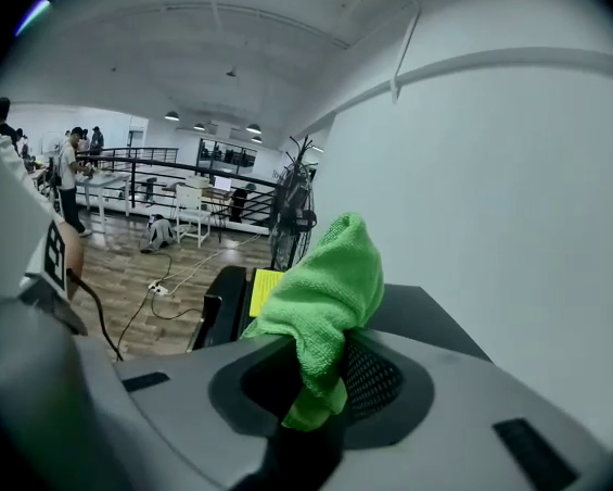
* **the cloth @ (329, 287) distance to camera (centimeters):** 9
* **closer: the point at (316, 341) or the point at (294, 168):** point at (316, 341)
* **the point at (286, 325) depth from viewpoint (centimeters):** 9
* **the point at (419, 204) depth (from camera) (centimeters):** 56
* **point-to-point distance the point at (294, 168)–the cloth @ (329, 287) (centimeters):** 177
* **depth reading for the point at (341, 187) (centimeters):** 120
